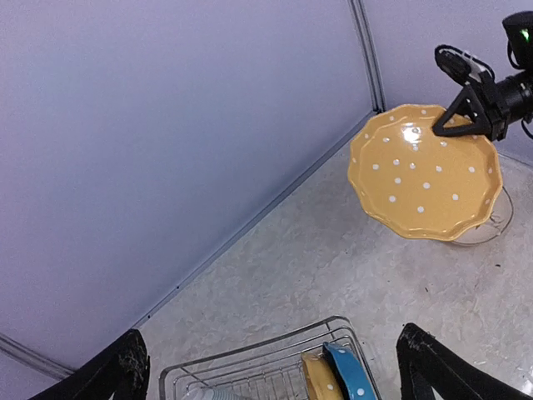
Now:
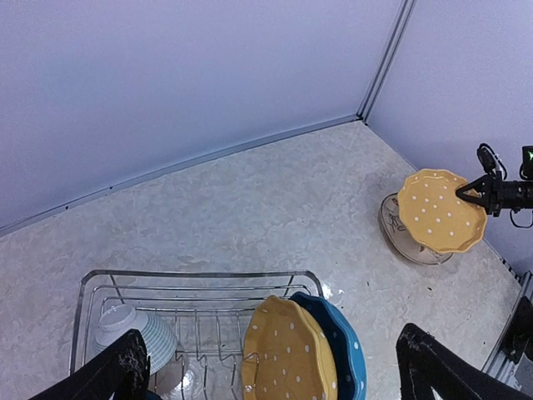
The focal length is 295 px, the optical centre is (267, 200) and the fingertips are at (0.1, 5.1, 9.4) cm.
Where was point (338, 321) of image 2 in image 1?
[341, 369]
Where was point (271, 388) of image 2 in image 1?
out of view
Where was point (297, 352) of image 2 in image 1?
out of view
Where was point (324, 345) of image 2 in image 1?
[329, 396]
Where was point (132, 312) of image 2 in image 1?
[199, 392]
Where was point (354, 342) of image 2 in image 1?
[358, 388]
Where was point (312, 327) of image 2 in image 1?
[318, 383]
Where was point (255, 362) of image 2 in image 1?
out of view
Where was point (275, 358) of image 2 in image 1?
out of view
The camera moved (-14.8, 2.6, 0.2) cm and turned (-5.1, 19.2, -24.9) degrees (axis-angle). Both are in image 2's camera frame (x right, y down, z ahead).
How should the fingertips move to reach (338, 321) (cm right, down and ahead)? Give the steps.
Same point in image 1: (341, 369)
Lens distortion: significant, but it mostly cancels in the depth
Without the rotation = (341, 369) rotated by (5.1, -19.2, 24.9) degrees = (173, 332)
Shift in x = 173 - 338 = -165 px
Pixels from centre = 173 - 267 = -94 px
Depth = (focal length * move right - pixels from centre * move ahead) / shift = (295 * (-14.8) - (-94) * 0.2) / (-165) = (-4366 - (-18.8)) / (-165) = -4347.2 / (-165) = 26.3 cm
Right of the camera: about 6.9 cm
Down from the camera: about 11.7 cm
Offset = (right, down, depth) - fingertips = (6.9, 11.7, 26.3) - (0.1, 5.1, 9.4) = (6.8, 6.6, 16.9) cm
Between the fingers? no
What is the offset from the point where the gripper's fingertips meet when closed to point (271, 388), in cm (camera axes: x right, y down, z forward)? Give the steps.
Same point in image 1: out of view, so can't triangulate
Depth: about 26.9 cm
Right of the camera: about 0.5 cm
Down from the camera: about 19.9 cm
Offset = (right, down, depth) - fingertips = (0.5, 19.9, 26.9) - (0.1, 5.1, 9.4) = (0.4, 14.8, 17.5) cm
Between the fingers? no
